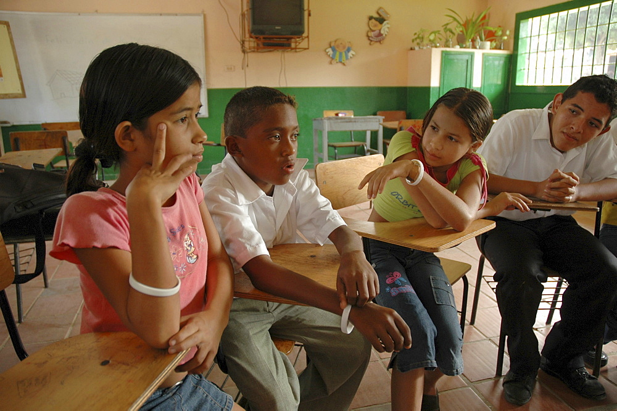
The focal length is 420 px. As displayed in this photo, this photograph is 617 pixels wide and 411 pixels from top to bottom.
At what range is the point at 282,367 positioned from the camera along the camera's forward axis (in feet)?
3.53

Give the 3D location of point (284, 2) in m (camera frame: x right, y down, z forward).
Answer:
(-0.35, -2.92, 6.03)

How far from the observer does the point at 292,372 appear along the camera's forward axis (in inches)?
43.6

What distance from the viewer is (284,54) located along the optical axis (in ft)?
21.8

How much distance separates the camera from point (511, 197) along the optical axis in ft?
4.99

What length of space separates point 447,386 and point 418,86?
609cm

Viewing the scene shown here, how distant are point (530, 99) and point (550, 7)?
1305mm

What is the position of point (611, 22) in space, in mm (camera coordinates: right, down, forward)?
(3805, -2300, 5262)

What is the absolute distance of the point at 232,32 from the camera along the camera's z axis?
6.39 metres

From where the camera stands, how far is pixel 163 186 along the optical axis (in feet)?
2.51

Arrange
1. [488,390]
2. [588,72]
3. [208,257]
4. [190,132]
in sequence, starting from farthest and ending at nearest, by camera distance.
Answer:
[588,72] > [488,390] > [208,257] > [190,132]

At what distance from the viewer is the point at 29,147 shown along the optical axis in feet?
13.3

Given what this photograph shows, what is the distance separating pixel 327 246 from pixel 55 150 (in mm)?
3031

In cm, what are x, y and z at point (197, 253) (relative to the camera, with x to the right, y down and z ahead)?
(-27, 12, 101)

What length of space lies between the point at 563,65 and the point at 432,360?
627 cm

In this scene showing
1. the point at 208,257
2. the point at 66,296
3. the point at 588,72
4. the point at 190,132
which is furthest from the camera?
the point at 588,72

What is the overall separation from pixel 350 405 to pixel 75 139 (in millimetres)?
4800

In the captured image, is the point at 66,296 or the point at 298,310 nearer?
the point at 298,310

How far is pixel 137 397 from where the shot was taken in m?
0.60

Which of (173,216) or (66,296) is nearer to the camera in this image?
(173,216)

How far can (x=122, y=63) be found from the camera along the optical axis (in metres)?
0.84

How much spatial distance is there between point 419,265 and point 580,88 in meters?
1.00

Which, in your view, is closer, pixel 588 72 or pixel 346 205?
pixel 346 205
